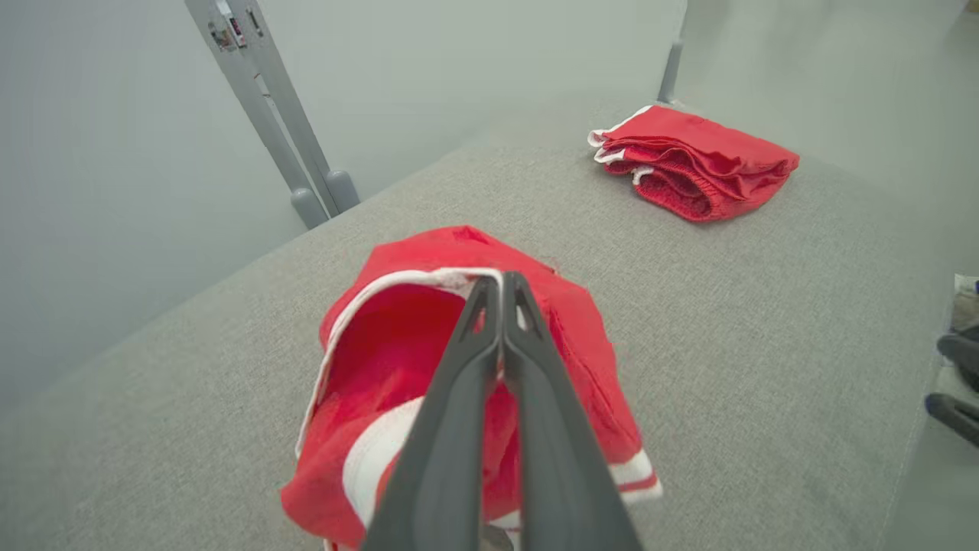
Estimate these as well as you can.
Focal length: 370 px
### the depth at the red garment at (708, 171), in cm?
around 32.8 cm

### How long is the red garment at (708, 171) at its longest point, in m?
around 0.187 m

